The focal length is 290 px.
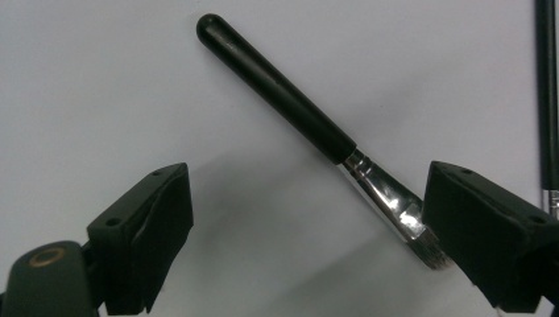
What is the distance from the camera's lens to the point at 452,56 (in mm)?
123

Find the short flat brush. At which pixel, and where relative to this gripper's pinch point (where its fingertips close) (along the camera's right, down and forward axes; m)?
(310,124), offset (0.002, -0.020, -0.004)

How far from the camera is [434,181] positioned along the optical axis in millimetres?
88

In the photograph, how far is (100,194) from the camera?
0.11 m

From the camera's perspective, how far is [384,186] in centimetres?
11.5

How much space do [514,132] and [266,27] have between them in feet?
0.39

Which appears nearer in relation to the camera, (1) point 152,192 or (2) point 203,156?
(1) point 152,192

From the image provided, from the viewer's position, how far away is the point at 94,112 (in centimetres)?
11.0

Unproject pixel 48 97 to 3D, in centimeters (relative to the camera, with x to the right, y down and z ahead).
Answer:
(-8.9, -2.4, 10.8)

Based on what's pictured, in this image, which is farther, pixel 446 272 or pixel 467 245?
pixel 446 272

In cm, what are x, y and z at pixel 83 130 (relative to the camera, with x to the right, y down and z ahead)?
(-7.6, -1.1, 11.1)

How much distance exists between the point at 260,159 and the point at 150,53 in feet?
0.20

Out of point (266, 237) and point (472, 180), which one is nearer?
point (472, 180)

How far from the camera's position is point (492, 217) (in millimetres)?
67

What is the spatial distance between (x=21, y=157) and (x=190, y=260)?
0.249 feet

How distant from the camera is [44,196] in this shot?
0.11 m

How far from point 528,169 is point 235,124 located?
0.13 meters

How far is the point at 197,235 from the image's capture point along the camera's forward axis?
0.12m
